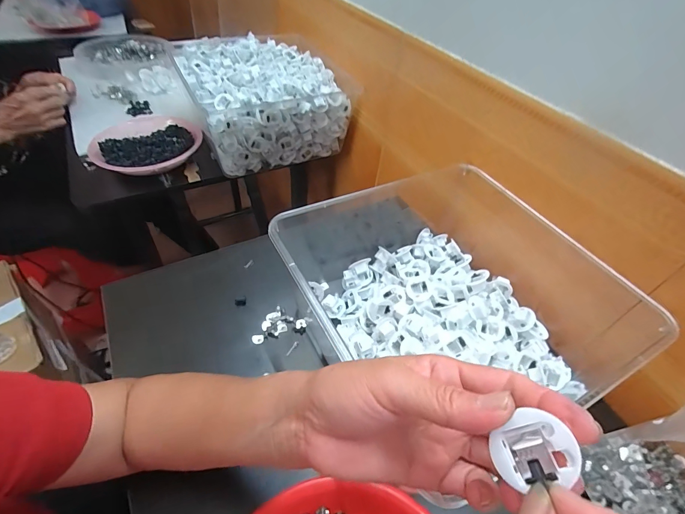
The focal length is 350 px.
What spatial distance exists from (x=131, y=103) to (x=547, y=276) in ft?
2.92

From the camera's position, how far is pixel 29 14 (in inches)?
39.38

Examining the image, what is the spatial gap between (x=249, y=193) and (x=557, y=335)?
66.1 centimetres

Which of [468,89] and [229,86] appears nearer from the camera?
[468,89]

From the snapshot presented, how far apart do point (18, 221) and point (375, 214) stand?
85.0 cm

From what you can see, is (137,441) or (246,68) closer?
(137,441)

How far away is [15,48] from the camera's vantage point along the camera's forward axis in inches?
36.39

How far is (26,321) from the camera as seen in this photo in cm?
74.0

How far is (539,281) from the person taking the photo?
0.49m

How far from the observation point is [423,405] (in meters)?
0.16

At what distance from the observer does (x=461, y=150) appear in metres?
0.51

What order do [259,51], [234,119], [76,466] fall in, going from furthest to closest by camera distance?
1. [259,51]
2. [234,119]
3. [76,466]

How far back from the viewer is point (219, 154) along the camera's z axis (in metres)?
0.62

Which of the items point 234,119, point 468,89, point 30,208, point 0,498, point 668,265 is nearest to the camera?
point 0,498

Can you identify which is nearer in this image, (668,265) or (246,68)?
(668,265)

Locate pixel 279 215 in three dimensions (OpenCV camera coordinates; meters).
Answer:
(-0.069, -0.046, 0.386)

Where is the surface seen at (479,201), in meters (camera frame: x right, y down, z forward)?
(0.197, -0.080, 0.505)

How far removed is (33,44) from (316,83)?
0.88 metres

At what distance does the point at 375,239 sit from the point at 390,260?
57mm

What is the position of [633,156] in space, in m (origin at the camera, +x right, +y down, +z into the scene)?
(0.270, -0.094, 0.327)

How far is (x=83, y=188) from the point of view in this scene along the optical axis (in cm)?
61.8

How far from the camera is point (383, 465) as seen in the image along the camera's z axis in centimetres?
19.2

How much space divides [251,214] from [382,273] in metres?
0.48
